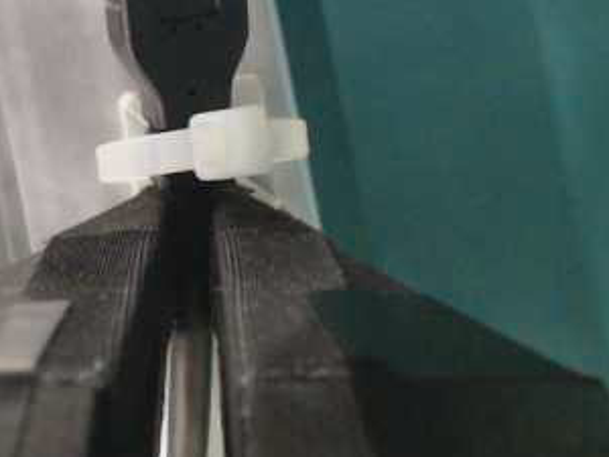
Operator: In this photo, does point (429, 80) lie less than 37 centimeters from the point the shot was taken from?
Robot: Yes
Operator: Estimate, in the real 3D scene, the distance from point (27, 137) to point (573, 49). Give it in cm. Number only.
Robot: 9.0
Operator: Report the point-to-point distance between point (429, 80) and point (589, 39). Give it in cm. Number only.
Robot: 2.7
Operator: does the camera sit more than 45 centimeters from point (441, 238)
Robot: No
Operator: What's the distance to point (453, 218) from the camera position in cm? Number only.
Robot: 21.5
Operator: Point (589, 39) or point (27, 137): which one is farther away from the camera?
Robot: point (589, 39)
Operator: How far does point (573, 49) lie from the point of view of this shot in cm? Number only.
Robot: 21.6
